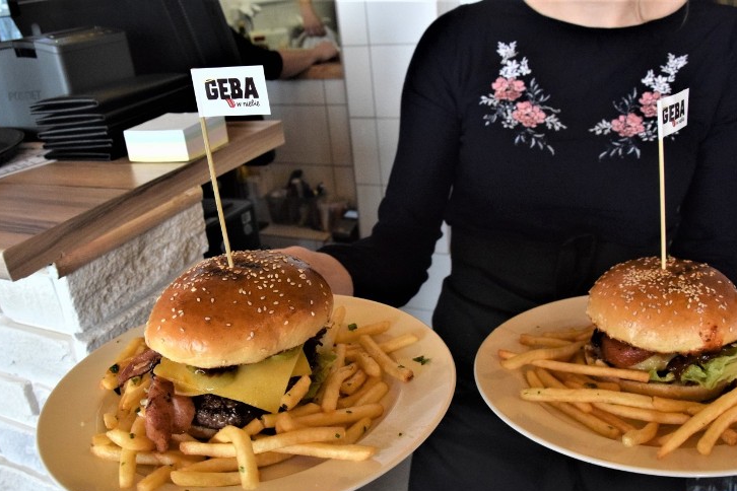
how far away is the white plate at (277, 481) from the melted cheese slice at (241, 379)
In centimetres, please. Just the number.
8.1
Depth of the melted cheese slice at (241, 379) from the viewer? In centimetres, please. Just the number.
62.9
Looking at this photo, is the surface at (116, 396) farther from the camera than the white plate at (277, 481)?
yes
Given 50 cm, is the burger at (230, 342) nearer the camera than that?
no
